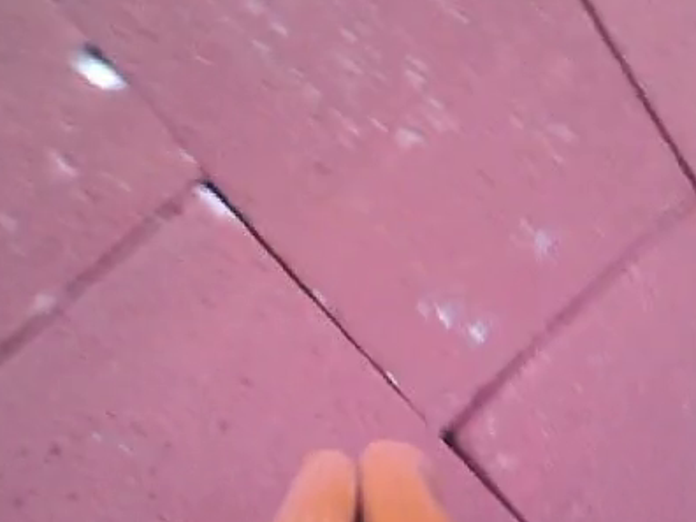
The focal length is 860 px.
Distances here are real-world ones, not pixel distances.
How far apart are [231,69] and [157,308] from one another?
0.212 ft

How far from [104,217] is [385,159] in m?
0.077

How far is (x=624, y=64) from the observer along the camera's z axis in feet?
0.861

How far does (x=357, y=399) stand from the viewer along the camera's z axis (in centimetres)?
25.1

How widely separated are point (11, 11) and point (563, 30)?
14.9 centimetres

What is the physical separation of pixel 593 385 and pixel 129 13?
17.9 centimetres

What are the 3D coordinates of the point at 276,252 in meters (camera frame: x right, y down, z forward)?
(-0.019, -0.002, 0.236)

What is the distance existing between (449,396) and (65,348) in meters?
0.112

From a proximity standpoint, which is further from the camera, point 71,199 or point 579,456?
point 579,456

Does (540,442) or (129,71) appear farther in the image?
(540,442)

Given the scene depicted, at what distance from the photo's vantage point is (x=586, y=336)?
0.276m

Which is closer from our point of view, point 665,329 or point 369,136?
point 369,136

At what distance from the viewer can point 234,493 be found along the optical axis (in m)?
0.243

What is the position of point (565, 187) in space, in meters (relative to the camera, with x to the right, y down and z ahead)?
(0.066, -0.023, 0.264)

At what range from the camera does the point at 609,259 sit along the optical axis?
27.4 cm

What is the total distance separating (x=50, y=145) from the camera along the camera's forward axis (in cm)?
21.2

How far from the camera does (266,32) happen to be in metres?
0.226

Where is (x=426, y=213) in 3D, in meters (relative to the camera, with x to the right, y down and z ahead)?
(0.023, -0.014, 0.250)

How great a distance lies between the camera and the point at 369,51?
0.773ft

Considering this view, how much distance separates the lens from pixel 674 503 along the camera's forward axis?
298 mm

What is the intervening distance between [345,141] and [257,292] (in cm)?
4.8
